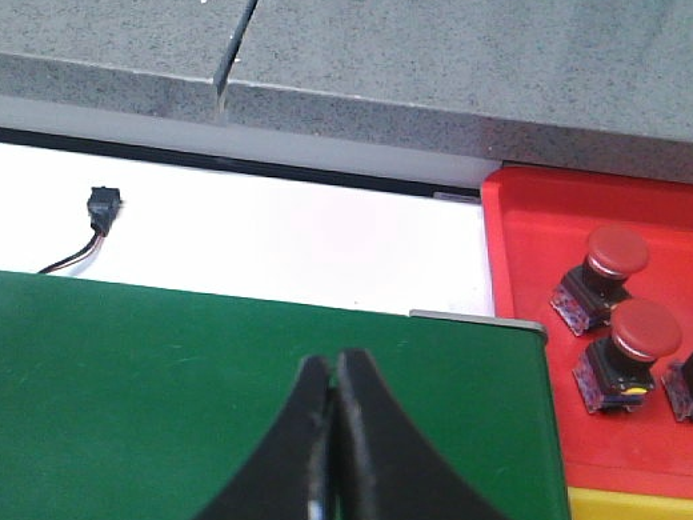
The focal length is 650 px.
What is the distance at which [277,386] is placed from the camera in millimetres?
341

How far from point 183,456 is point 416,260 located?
0.244 metres

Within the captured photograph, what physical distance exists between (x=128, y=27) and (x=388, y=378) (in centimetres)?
34.0

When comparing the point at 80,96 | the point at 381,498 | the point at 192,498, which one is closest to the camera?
the point at 381,498

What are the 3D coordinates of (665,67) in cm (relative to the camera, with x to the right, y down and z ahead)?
(25.5, -15.5, 53.0)

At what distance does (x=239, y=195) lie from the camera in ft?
1.722

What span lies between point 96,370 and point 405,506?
0.299m

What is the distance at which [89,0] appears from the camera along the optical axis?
1.690ft

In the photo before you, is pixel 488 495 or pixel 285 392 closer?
pixel 488 495

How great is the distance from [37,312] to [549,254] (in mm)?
360

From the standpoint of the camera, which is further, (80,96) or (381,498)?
(80,96)

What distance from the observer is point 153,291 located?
36.9cm

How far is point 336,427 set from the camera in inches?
3.53

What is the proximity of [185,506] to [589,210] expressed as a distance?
0.380 metres

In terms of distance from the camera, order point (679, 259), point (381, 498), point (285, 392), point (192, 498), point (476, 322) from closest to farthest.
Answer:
point (381, 498) < point (192, 498) < point (285, 392) < point (476, 322) < point (679, 259)

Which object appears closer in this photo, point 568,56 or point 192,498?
point 192,498

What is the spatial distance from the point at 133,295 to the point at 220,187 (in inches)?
7.15

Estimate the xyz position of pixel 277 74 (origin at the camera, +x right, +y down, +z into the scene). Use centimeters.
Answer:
(-5.0, -13.6, 47.5)

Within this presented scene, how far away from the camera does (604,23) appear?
57.1cm

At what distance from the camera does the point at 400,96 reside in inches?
18.51

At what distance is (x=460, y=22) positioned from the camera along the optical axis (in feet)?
1.803

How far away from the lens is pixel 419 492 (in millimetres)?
73

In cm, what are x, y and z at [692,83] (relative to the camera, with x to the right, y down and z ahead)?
(26.9, -13.8, 51.6)
